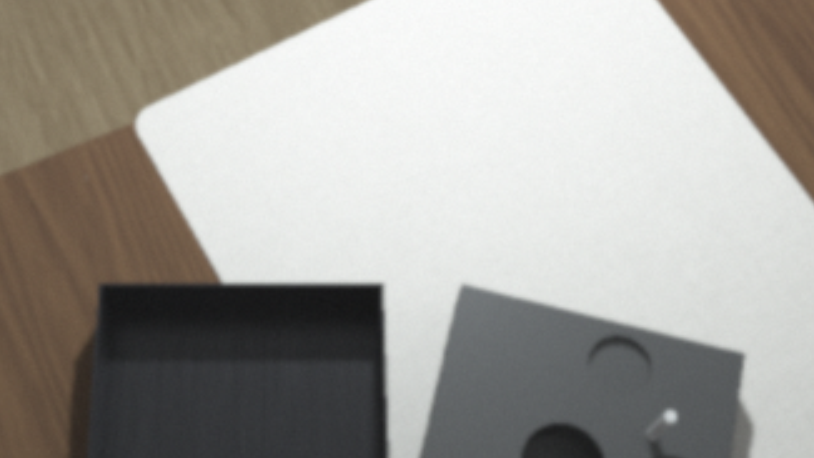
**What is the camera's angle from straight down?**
23 degrees

